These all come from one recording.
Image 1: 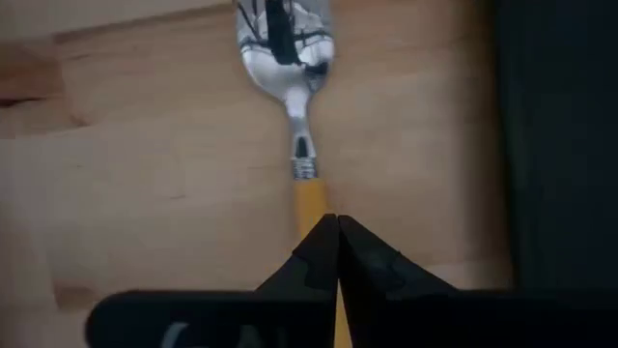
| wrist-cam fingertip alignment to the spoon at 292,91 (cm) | left: 2 / up: 4 |
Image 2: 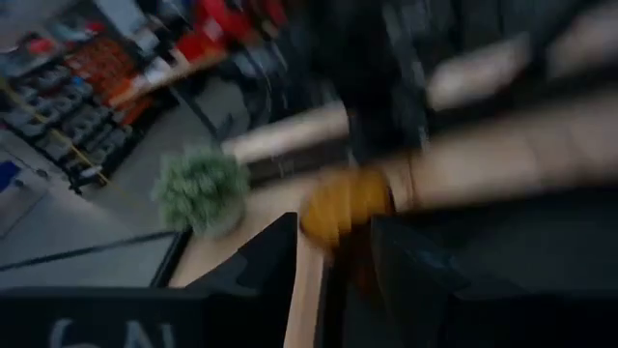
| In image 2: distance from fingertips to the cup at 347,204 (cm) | 17 |
